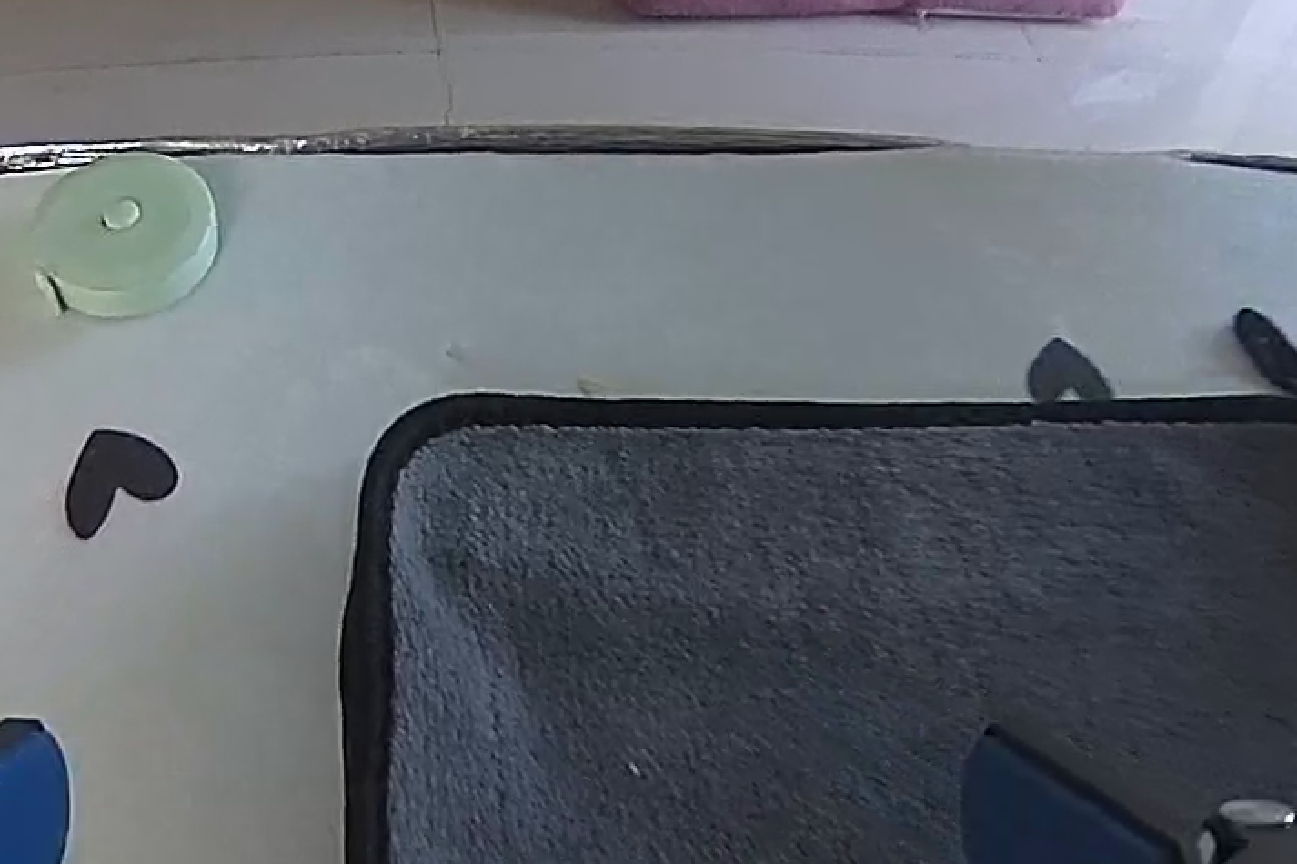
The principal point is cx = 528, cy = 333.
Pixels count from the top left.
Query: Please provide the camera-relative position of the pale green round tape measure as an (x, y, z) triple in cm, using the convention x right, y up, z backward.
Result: (-10.1, 4.9, -34.7)
